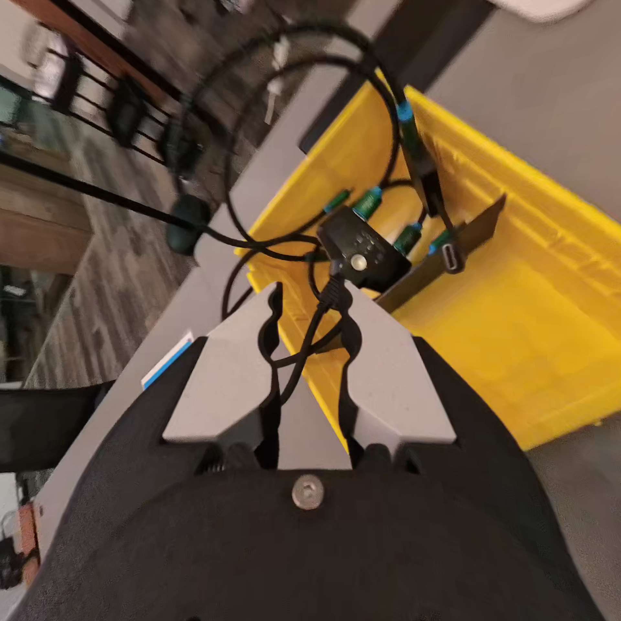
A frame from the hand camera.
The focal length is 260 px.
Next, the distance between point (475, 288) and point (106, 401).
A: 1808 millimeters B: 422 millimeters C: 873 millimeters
C: 873 millimeters
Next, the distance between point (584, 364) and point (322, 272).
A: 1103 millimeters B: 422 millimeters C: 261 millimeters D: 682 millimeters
C: 261 millimeters
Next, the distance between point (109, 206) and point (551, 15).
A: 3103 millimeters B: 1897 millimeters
A: 3103 millimeters
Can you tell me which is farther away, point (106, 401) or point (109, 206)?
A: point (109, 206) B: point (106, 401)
A: point (109, 206)
